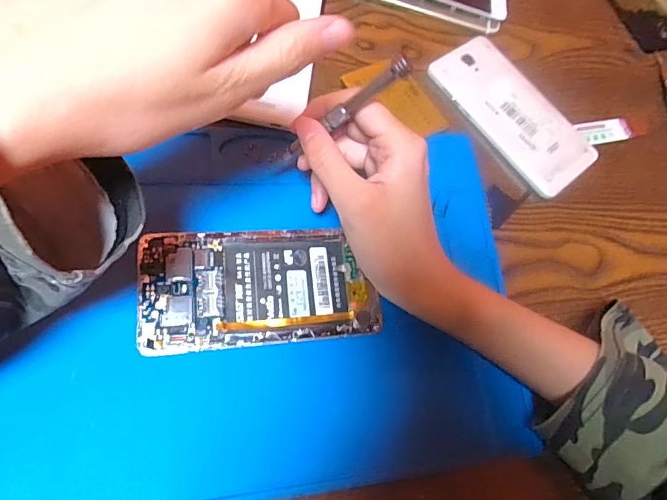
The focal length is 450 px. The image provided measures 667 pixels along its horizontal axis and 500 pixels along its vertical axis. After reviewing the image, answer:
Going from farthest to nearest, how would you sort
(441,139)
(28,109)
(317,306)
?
(441,139), (317,306), (28,109)

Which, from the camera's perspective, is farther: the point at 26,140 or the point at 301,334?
the point at 301,334

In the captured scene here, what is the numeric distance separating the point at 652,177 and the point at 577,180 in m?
0.081

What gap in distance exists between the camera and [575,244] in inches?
13.36

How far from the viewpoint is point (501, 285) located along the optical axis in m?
0.308

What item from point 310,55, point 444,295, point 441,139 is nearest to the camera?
point 310,55

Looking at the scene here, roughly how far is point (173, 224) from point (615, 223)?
13.14 inches

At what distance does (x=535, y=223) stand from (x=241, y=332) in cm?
23.0

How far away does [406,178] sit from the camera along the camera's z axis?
23.5 centimetres

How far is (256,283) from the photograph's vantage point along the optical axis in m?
0.270

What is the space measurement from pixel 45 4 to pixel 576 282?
0.342 metres

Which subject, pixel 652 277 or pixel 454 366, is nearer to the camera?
pixel 454 366

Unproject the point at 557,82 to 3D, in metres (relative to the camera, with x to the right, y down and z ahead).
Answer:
(0.200, -0.150, 0.397)

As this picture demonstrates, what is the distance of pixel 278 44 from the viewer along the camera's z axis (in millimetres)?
163

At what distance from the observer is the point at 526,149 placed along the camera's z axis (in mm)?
350

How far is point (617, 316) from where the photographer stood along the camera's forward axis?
11.45 inches

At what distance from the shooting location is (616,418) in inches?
9.56

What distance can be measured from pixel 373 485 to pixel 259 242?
0.157m

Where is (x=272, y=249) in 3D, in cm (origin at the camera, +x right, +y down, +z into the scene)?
(-3.8, 0.0, 27.9)

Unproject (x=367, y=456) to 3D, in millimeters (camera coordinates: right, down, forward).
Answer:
(20, 119, 257)

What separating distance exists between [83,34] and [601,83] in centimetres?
43.1

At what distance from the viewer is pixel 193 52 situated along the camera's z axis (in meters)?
0.142

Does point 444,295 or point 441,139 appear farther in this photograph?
point 441,139
